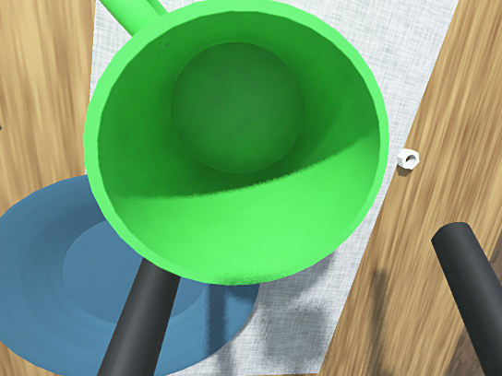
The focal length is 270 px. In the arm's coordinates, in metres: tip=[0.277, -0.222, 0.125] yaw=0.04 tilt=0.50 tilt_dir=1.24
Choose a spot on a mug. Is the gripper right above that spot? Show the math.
Mug: at (228, 131)
Going straight down, the gripper lands at: (282, 172)
Error right in the picture ~ -0.034 m
Error up in the picture ~ 0.030 m
Picture right, in the arm's axes = (cos(yaw), sin(yaw)) = (cos(0.04), sin(0.04)) = (0.999, 0.040)
Picture up, in the arm's axes = (-sin(yaw), cos(yaw)) = (-0.040, 0.999)
Move = error right * picture right + error up * picture up = -0.034 * (0.999, 0.040) + 0.030 * (-0.040, 0.999) = (-0.035, 0.029) m
Target = tip + move = (0.277, -0.222) + (-0.035, 0.029) = (0.242, -0.193) m
Length of the move = sqrt((-0.035)**2 + 0.029**2) = 0.045 m
Lined up (within 0.02 m)? 0.045 >= 0.02, so no
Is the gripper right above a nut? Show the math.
Nut: at (412, 159)
Going straight down, the gripper lands at: (282, 172)
Error right in the picture ~ 0.097 m
Error up in the picture ~ 0.005 m
Picture right, in the arm's axes = (cos(yaw), sin(yaw)) = (cos(0.04), sin(0.04)) = (0.999, 0.040)
Picture up, in the arm's axes = (-sin(yaw), cos(yaw)) = (-0.040, 0.999)
Move = error right * picture right + error up * picture up = 0.097 * (0.999, 0.040) + 0.005 * (-0.040, 0.999) = (0.097, 0.009) m
Target = tip + move = (0.277, -0.222) + (0.097, 0.009) = (0.374, -0.213) m
Length of the move = sqrt(0.097**2 + 0.009**2) = 0.097 m
Lined up (within 0.02 m)? 0.097 >= 0.02, so no
